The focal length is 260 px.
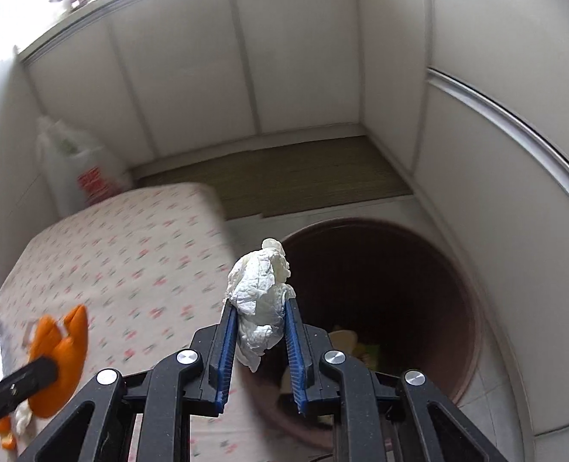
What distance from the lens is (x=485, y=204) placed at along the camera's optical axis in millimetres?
401

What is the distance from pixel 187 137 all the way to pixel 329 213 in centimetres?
59.2

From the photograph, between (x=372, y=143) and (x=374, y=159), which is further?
(x=372, y=143)

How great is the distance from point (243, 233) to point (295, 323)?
636mm

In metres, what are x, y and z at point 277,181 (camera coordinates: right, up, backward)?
(-0.024, 0.164, -0.865)

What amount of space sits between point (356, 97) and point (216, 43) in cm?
53.7

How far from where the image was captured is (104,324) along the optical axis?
0.271 m

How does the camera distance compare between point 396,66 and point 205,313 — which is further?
point 396,66

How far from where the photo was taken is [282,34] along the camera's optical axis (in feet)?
2.243

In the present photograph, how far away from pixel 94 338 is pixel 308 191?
696mm

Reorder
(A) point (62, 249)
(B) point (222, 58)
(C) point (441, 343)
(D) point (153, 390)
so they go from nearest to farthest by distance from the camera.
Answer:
(D) point (153, 390), (C) point (441, 343), (A) point (62, 249), (B) point (222, 58)

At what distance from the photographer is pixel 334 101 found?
89.0cm

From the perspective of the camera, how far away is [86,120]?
71.7 cm

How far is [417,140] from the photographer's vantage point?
61.3cm

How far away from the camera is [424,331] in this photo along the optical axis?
1.026ft

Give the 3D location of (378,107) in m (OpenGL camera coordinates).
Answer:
(0.322, 0.414, -0.780)

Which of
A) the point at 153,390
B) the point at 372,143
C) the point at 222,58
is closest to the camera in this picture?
the point at 153,390

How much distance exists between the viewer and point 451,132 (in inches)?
18.10

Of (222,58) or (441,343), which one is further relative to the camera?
(222,58)

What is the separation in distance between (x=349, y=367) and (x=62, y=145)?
3.299 feet

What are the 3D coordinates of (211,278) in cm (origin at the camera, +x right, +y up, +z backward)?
(-9.0, -5.8, -31.4)

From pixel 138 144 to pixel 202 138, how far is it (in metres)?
0.255

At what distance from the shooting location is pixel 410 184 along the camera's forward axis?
0.775 meters
